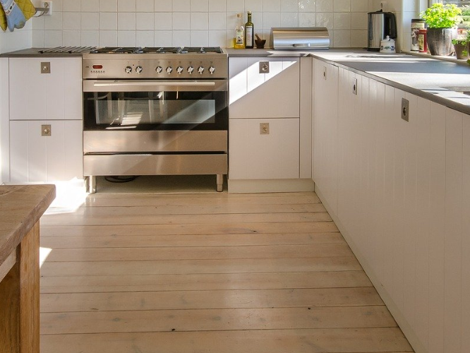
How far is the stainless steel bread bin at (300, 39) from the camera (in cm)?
496.1
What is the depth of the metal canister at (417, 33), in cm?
453.1
